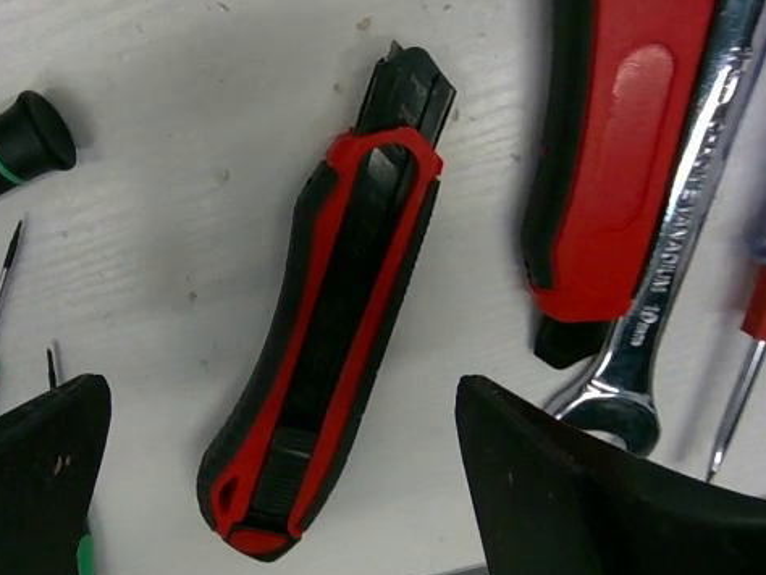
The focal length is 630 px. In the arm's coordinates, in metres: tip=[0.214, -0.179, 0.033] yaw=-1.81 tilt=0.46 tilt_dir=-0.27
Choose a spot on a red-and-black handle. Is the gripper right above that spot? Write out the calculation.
Red-and-black handle: at (273, 464)
Going straight down, the gripper lands at: (282, 343)
Error right in the picture ~ -0.004 m
Error up in the picture ~ -0.039 m
Picture right, in the arm's axes = (cos(yaw), sin(yaw)) = (cos(-1.81), sin(-1.81)) = (-0.237, -0.972)
Picture up, in the arm's axes = (-sin(yaw), cos(yaw)) = (0.972, -0.237)
Move = error right * picture right + error up * picture up = -0.004 * (-0.237, -0.972) + (-0.039) * (0.972, -0.237) = (-0.037, 0.013) m
New position = tip + move = (0.214, -0.179) + (-0.037, 0.013) = (0.177, -0.166) m
Distance to move = sqrt((-0.037)**2 + 0.013**2) = 0.039 m
Lined up (within 0.02 m)? 0.039 >= 0.02, so no
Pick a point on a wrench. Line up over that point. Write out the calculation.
Wrench: at (611, 402)
Going straight down, the gripper lands at: (282, 343)
Error right in the picture ~ 0.100 m
Error up in the picture ~ -0.028 m
Picture right, in the arm's axes = (cos(yaw), sin(yaw)) = (cos(-1.81), sin(-1.81)) = (-0.237, -0.972)
Picture up, in the arm's axes = (-sin(yaw), cos(yaw)) = (0.972, -0.237)
Move = error right * picture right + error up * picture up = 0.100 * (-0.237, -0.972) + (-0.028) * (0.972, -0.237) = (-0.051, -0.091) m
New position = tip + move = (0.214, -0.179) + (-0.051, -0.091) = (0.163, -0.270) m
Distance to move = sqrt((-0.051)**2 + (-0.091)**2) = 0.104 m
Already lined up (within 0.02 m)? 0.104 >= 0.02, so no
